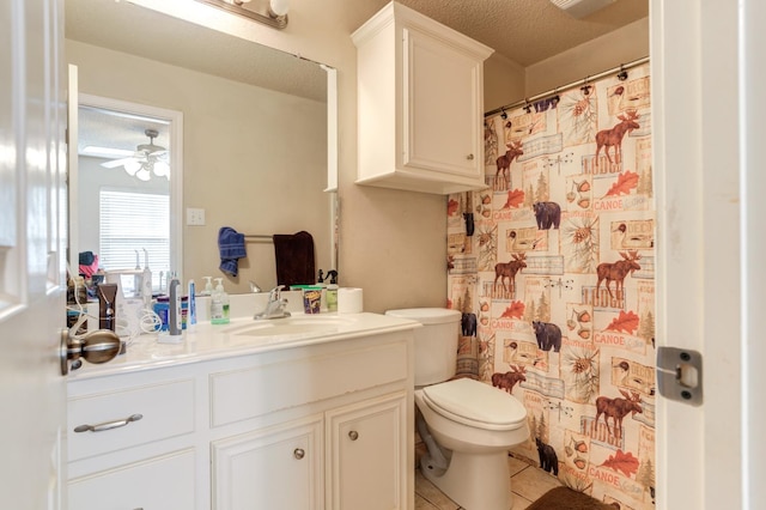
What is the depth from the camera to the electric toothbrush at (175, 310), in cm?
117.5
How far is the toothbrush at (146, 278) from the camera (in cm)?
133.6
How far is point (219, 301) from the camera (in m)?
1.490
